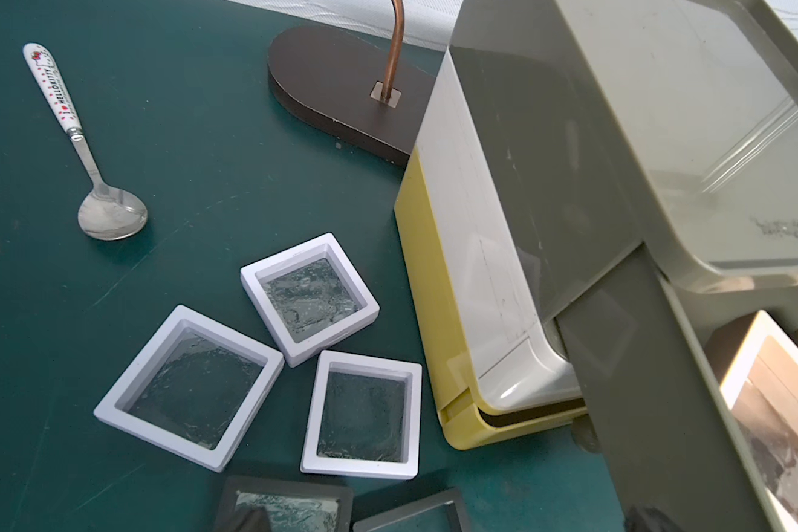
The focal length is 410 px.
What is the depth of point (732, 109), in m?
0.182
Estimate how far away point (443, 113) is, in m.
0.247
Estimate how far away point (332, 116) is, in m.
0.351
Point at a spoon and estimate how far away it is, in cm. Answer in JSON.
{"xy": [114, 214], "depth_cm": 25.7}
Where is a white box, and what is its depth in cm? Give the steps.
Position in the image: (183, 323)
Opposite edges: (133, 359), (254, 416)
Apparent size = √((254 - 133)² + (416 - 359)²) = 134 px
Physical size ≈ 7.2 cm
Depth = focal length · physical size / apparent size = 410 · 7.2 / 134 = 22.0 cm
